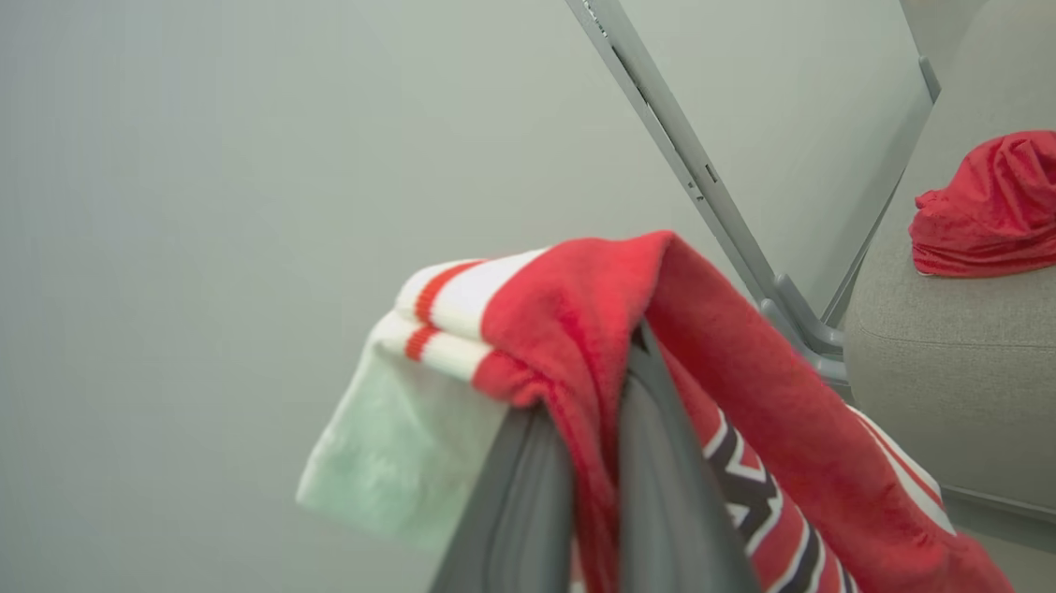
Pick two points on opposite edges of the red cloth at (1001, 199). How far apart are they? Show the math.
Physical size ~ 13.1 cm
Edge pixels: (990, 141), (1016, 273)
Size in pixels = sqrt((1016 - 990)**2 + (273 - 141)**2) = 135 px
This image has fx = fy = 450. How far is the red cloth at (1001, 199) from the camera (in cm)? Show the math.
Distance from the camera = focal length * physical size / size in pixels = 450 * 13.1 / 135 = 43.7 cm
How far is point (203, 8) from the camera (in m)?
0.38
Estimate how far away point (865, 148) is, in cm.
107.6
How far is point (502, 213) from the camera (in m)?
0.55
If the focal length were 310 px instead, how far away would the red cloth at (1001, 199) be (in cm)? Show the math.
Distance from the camera = focal length * physical size / size in pixels = 310 * 13.1 / 135 = 30.1 cm
